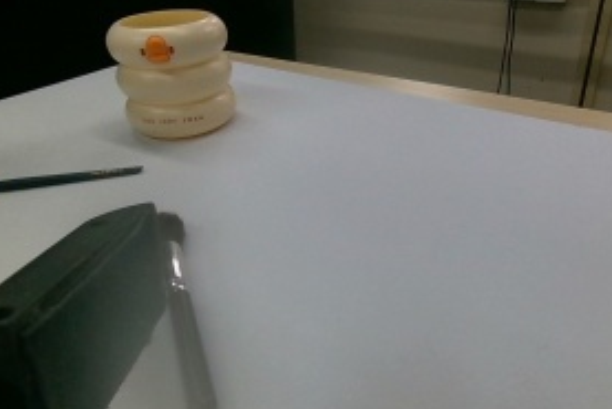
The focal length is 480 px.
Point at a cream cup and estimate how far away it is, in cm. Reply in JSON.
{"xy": [166, 38], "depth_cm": 38.4}
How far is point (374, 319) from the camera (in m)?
0.237
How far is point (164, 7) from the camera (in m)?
1.112
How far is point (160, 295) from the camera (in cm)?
8.7
